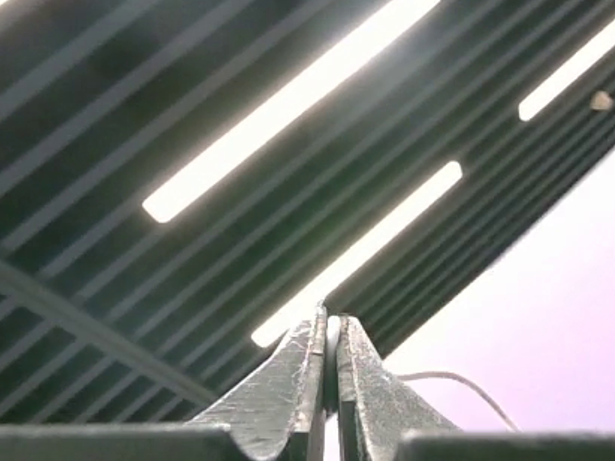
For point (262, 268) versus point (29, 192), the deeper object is point (262, 268).
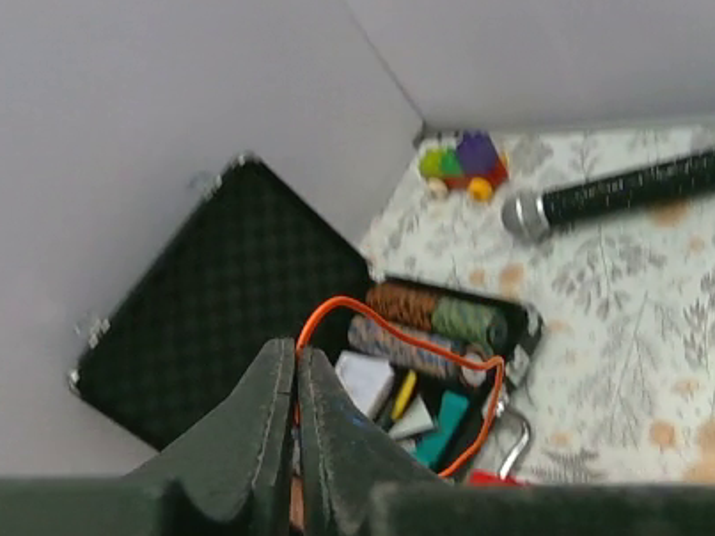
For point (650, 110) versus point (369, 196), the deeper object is point (369, 196).
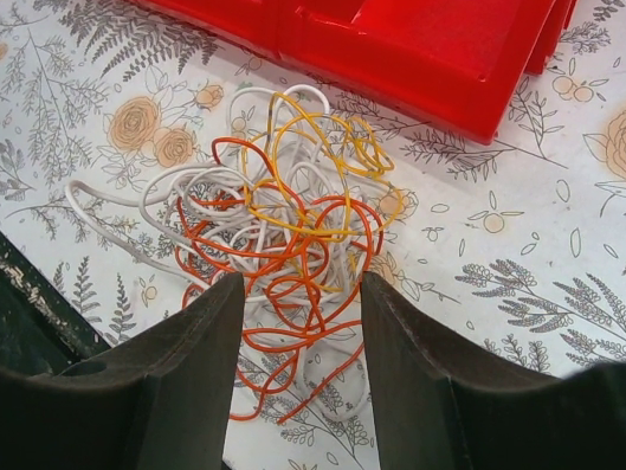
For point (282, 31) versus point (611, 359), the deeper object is point (282, 31).
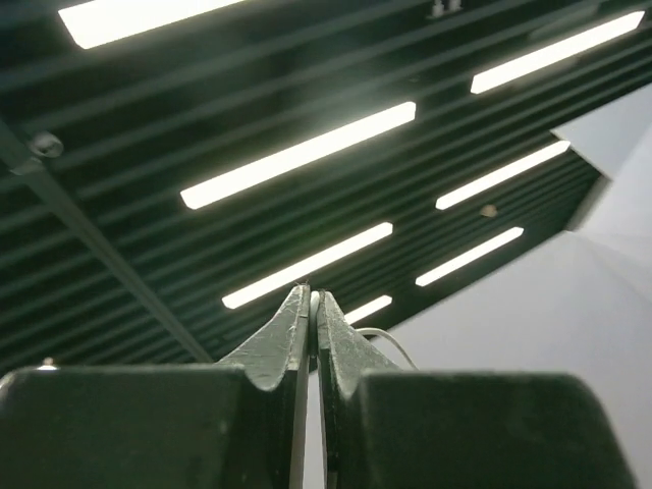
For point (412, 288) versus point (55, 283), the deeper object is point (412, 288).
